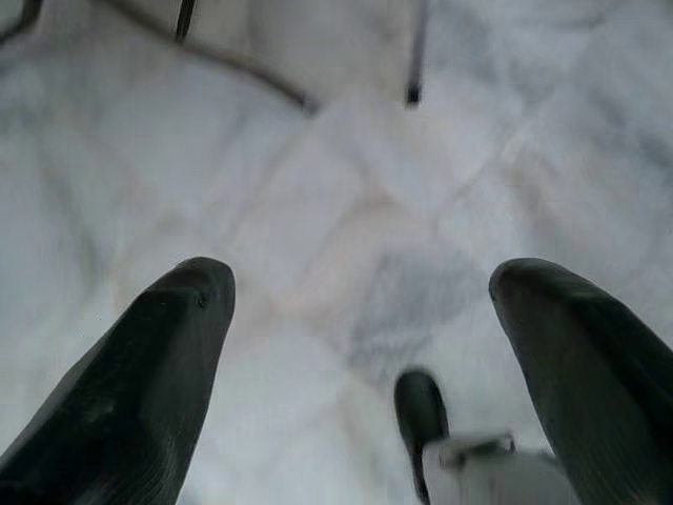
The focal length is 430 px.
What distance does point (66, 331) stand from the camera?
0.691 metres

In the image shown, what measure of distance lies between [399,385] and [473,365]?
11.5 cm

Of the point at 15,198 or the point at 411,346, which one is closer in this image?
the point at 411,346

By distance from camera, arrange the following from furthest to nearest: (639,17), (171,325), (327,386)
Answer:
(639,17) > (327,386) > (171,325)

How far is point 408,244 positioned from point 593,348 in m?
0.602

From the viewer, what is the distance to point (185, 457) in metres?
0.073

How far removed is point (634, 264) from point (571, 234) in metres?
0.102

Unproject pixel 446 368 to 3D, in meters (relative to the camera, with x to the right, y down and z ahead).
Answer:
(0.159, 0.168, 0.624)

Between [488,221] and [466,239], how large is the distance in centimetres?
4.6

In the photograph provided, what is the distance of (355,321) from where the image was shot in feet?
2.114

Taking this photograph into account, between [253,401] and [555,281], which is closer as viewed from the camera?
[555,281]

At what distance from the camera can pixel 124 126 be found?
836 millimetres

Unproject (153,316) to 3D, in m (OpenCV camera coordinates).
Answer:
(-0.030, 0.010, 0.068)

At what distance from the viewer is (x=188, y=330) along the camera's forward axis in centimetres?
7.0

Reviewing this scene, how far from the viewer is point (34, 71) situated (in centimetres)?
86.8

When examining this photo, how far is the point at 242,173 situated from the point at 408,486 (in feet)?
1.812

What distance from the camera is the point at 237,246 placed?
2.240 feet

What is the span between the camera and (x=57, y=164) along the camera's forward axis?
32.85 inches

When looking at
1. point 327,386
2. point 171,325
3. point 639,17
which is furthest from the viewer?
point 639,17

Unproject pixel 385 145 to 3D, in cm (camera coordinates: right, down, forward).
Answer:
(7.7, -18.0, 69.8)

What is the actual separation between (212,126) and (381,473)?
0.652 m

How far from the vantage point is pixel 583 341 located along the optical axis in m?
0.068

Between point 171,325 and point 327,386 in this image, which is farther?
point 327,386
